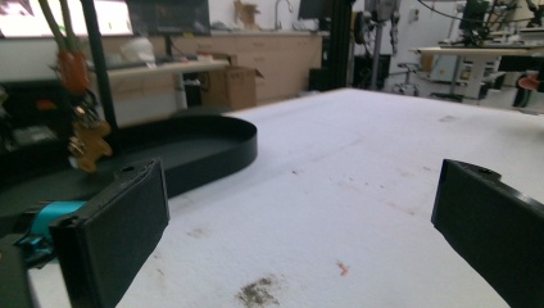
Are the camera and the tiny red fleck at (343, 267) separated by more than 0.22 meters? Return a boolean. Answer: False
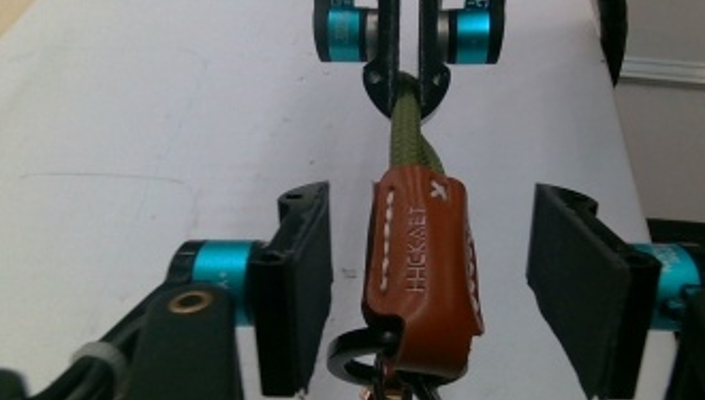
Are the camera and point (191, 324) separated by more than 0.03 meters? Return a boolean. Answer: True
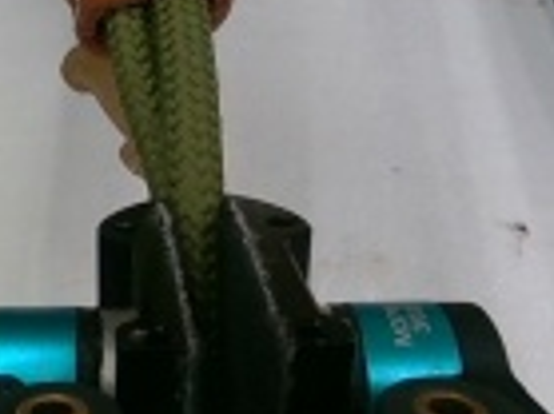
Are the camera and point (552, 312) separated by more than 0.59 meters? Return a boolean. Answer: False
